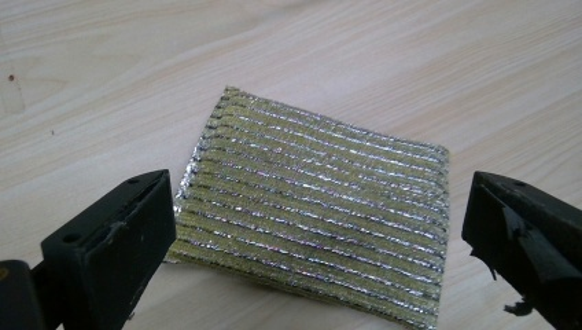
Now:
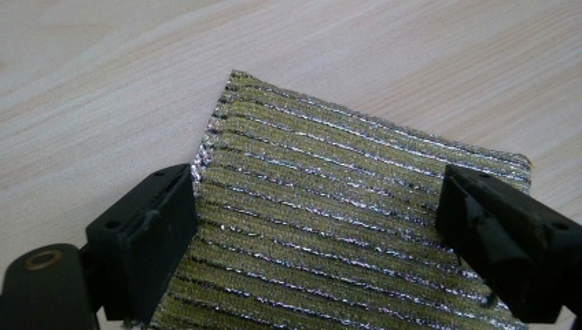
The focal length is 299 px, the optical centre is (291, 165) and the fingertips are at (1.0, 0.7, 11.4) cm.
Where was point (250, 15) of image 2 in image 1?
[242, 48]
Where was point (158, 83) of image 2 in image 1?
[174, 95]
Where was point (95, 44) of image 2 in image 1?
[130, 68]
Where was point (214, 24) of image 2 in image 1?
[216, 54]
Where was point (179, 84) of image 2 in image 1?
[189, 95]
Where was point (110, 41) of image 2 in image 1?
[141, 66]
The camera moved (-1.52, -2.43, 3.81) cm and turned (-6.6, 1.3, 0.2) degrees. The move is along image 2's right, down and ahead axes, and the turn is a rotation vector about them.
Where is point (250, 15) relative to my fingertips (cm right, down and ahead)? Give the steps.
Match in image 1: (242, 48)
Lens distortion: small
Without the rotation = (242, 48) rotated by (6.6, -1.3, -0.2) degrees = (232, 6)
Parallax in x = 232 - 250 = -18 px
Pixels from centre = 232 - 291 = -59 px
Depth = (focal length * move right - pixels from centre * move ahead) / parallax = (299 * (-1.52) - (-59) * 3.81) / (-18) = (-454.48 - (-224.79)) / (-18) = -229.69 / (-18) = 12.8 cm
Right of the camera = (x - centre x) * depth / focal length = (250 - 291) * 12.8 / 299 = -1.8 cm
Down from the camera = (y - centre y) * depth / focal length = (15 - 165) * 12.8 / 299 = -6.4 cm
Offset = (right, down, depth) - fingertips = (-1.8, -6.4, 12.8) - (1.0, 0.7, 11.4) = (-2.8, -7.1, 1.4) cm
Between the fingers? no
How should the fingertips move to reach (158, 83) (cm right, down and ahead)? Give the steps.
Match in image 1: (174, 95)
Lens distortion: small
Without the rotation = (174, 95) rotated by (6.6, -1.3, -0.2) degrees = (162, 57)
Parallax in y = 57 - 83 = -26 px
Pixels from centre = 57 - 165 = -108 px
Depth = (focal length * move down - pixels from centre * move ahead) / parallax = (299 * (-2.43) - (-108) * 3.81) / (-26) = (-726.57 - (-411.48)) / (-26) = -315.09 / (-26) = 12.1 cm
Right of the camera = (x - centre x) * depth / focal length = (158 - 291) * 12.1 / 299 = -5.4 cm
Down from the camera = (y - centre y) * depth / focal length = (83 - 165) * 12.1 / 299 = -3.3 cm
Offset = (right, down, depth) - fingertips = (-5.4, -3.3, 12.1) - (1.0, 0.7, 11.4) = (-6.4, -4.0, 0.7) cm
Between the fingers? no
